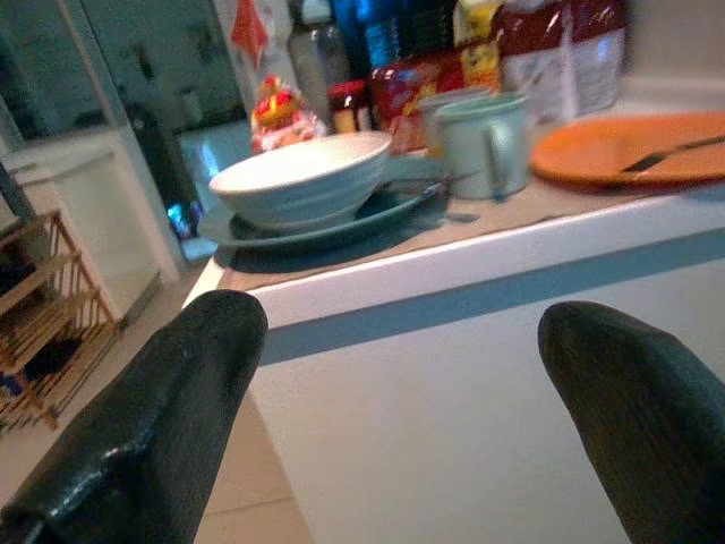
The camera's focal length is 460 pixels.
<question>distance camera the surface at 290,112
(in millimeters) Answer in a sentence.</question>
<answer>Along the camera's viewing axis, the surface at 290,112 is 630mm out.</answer>
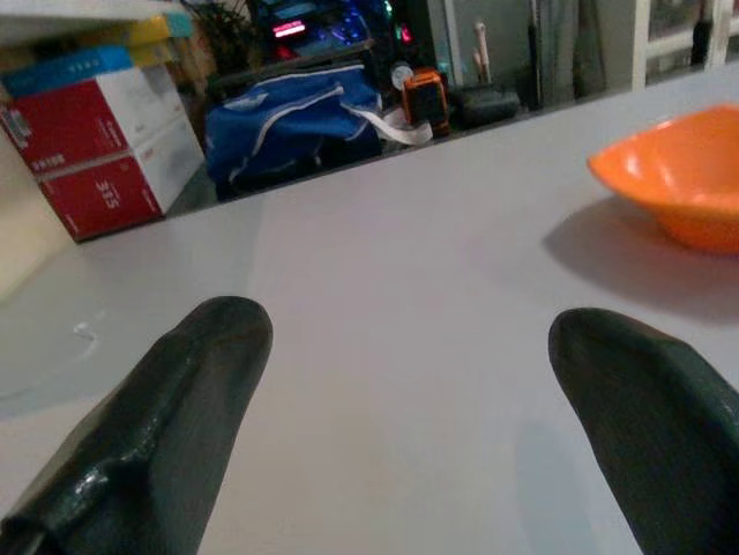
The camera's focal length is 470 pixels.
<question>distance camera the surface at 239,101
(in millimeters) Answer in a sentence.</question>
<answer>Along the camera's viewing axis, the surface at 239,101 is 727mm out.</answer>
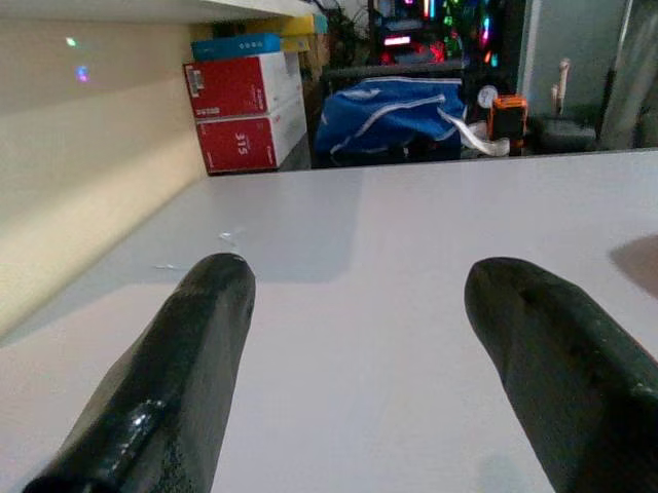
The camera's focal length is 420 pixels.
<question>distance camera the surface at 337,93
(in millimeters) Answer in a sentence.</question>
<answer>Along the camera's viewing axis, the surface at 337,93 is 816mm out.</answer>
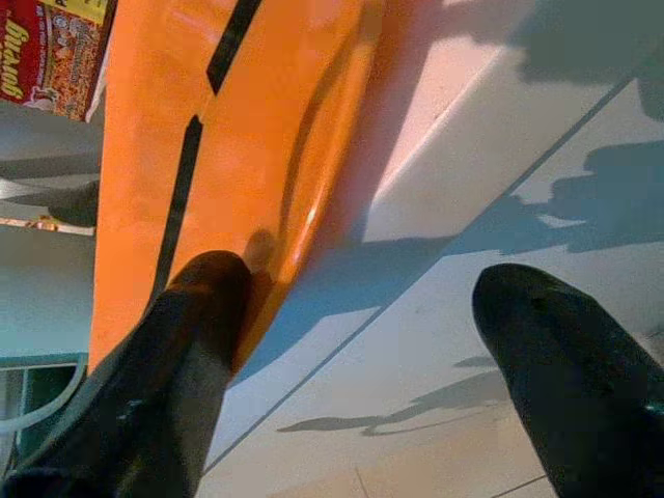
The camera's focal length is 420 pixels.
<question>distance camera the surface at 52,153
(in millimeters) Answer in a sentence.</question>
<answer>Along the camera's viewing axis, the surface at 52,153 is 258mm out.</answer>
